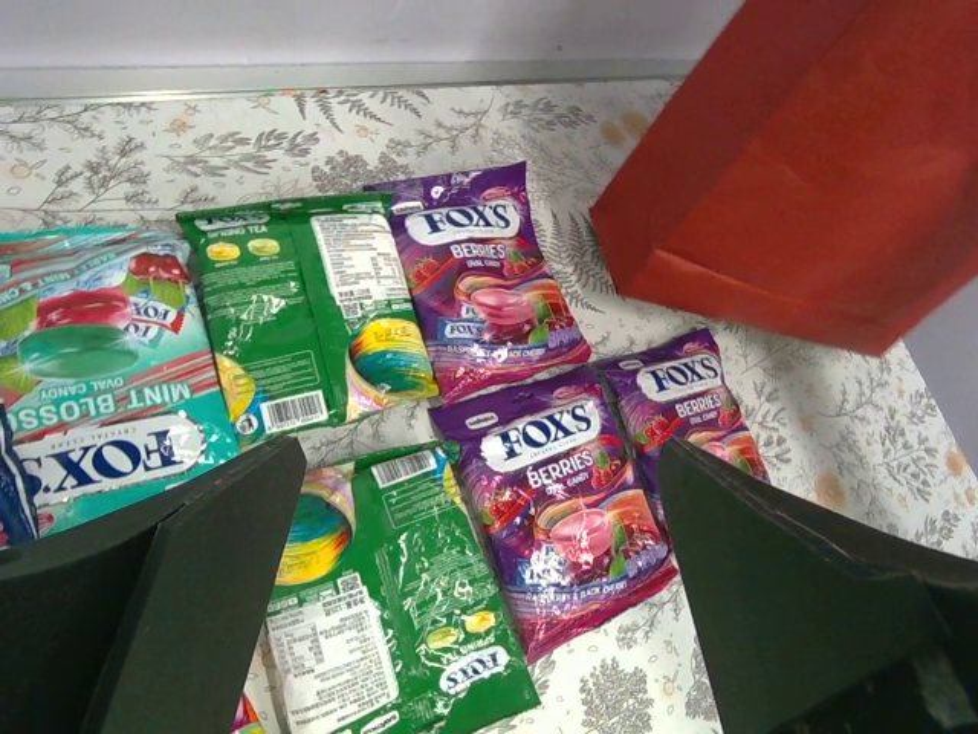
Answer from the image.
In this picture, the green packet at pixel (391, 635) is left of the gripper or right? Left
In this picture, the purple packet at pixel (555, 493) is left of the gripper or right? Right
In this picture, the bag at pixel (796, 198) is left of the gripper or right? Right
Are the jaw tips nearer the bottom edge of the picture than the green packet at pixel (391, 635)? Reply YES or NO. NO
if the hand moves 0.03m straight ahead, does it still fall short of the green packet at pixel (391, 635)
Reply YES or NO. NO
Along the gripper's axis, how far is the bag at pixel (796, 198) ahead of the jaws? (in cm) 26.6cm
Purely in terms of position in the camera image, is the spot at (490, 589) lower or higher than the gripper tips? Lower
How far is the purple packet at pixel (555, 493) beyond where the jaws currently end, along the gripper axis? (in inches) 4.5in
